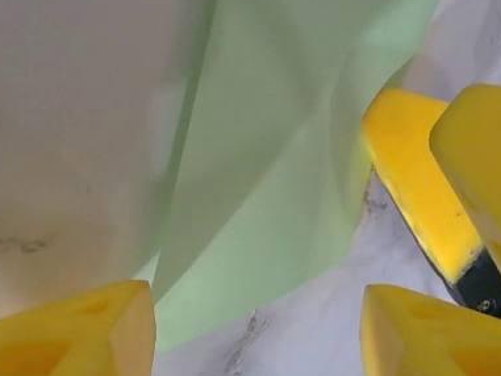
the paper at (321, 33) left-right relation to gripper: right
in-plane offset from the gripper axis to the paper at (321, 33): right by 1.4 centimetres / up by 3.7 centimetres
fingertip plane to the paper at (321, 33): 4.8 centimetres
